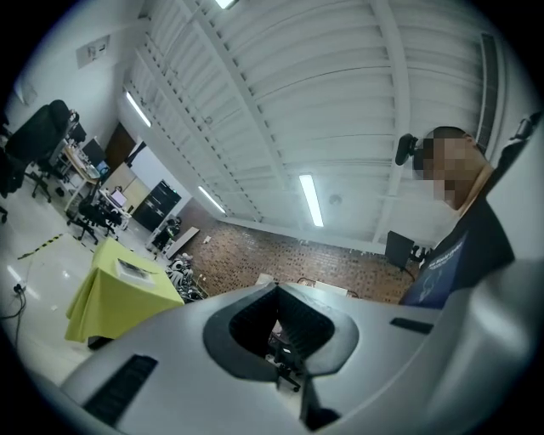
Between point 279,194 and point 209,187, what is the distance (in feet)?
8.734

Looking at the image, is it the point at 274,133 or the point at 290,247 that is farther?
the point at 290,247

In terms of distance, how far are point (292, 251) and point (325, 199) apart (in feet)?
4.663

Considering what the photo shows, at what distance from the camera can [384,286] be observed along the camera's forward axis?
1.738 metres

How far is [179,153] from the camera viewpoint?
3192 mm

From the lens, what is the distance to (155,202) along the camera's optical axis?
20.400ft

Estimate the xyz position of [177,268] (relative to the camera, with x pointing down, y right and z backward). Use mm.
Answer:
(1629, -3193, -3454)

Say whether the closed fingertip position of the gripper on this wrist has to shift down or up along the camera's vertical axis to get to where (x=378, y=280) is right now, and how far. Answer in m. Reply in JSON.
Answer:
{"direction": "down", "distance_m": 1.080}

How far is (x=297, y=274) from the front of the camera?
258.2 centimetres

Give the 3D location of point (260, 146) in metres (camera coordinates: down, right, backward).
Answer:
(-1.229, -0.248, -2.001)

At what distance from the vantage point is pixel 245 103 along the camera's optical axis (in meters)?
1.281

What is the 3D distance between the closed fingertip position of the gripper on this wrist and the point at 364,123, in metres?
1.820

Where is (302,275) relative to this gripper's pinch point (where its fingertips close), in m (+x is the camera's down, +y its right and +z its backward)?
(1.130, 0.553, -2.420)

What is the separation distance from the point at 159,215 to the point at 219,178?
6581mm

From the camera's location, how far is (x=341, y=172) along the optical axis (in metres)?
1.761

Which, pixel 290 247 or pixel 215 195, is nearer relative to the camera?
pixel 290 247

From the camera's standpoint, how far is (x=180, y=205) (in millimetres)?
7554

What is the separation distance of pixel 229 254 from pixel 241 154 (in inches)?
111.59

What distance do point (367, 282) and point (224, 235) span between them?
427.6 cm

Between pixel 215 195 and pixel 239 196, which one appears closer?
pixel 239 196

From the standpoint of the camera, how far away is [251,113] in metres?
1.392

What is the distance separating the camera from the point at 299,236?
3.155 metres

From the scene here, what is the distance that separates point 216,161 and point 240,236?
232.7cm

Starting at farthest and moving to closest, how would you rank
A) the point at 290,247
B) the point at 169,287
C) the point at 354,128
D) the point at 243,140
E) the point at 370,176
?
the point at 290,247 > the point at 243,140 > the point at 370,176 > the point at 354,128 > the point at 169,287

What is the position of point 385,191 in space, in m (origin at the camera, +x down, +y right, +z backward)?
(-0.421, 1.681, -1.593)

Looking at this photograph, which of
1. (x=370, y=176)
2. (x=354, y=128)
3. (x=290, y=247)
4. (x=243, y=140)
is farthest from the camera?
(x=290, y=247)

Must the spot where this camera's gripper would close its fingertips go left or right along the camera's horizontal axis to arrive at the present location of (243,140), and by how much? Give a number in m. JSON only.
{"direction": "left", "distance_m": 0.564}
